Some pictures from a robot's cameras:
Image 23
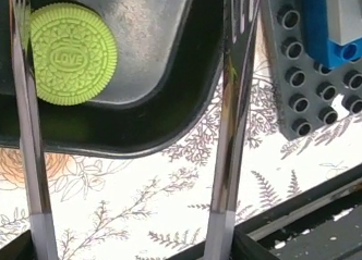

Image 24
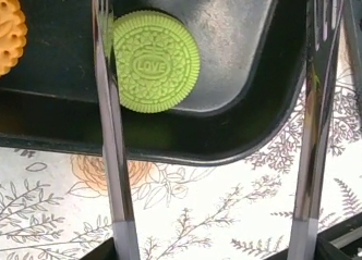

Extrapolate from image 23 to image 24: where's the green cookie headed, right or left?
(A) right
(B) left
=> (A)
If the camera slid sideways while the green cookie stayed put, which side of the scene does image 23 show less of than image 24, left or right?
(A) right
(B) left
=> (B)
